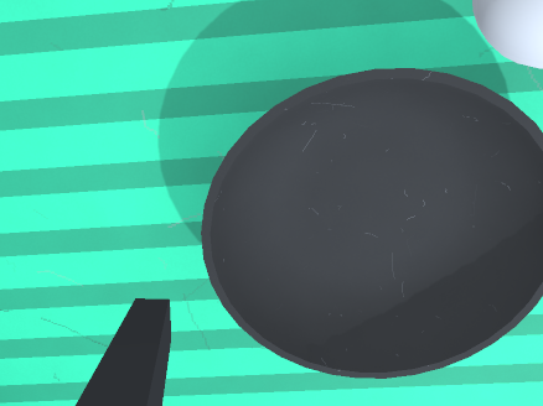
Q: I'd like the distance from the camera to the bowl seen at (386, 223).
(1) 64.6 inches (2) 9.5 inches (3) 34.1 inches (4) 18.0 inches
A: (2)
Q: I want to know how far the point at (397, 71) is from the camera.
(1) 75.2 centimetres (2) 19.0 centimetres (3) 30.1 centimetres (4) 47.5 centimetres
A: (2)
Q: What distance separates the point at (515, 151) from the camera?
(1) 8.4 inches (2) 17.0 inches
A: (1)
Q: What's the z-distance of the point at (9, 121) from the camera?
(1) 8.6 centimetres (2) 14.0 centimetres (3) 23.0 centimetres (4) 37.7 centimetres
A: (3)
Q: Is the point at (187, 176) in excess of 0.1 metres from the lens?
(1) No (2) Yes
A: (2)
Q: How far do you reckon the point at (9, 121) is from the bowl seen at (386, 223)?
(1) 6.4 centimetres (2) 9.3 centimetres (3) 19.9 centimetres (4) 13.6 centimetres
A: (4)
